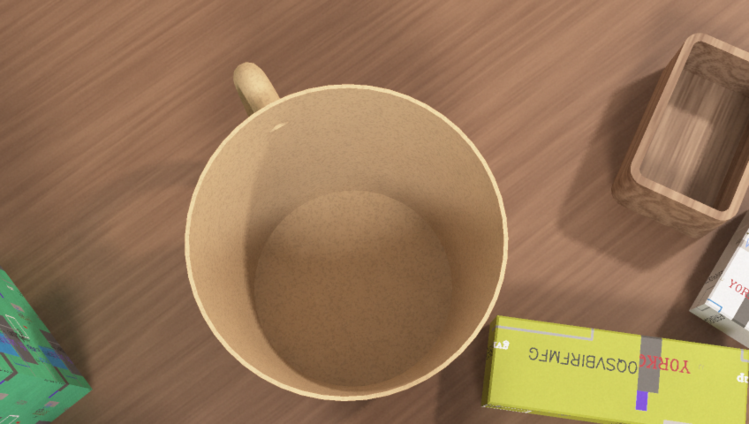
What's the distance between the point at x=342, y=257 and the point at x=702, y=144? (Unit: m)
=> 0.156
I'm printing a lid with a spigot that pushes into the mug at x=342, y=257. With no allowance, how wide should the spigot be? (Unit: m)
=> 0.097
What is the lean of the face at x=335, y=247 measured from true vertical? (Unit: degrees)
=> 90
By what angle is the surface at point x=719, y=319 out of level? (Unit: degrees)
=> 90
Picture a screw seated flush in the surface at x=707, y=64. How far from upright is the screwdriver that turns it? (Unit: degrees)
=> 90
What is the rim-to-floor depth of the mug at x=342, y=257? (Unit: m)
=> 0.096
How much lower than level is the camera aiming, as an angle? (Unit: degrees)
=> 77
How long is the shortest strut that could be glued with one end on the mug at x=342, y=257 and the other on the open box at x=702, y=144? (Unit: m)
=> 0.069
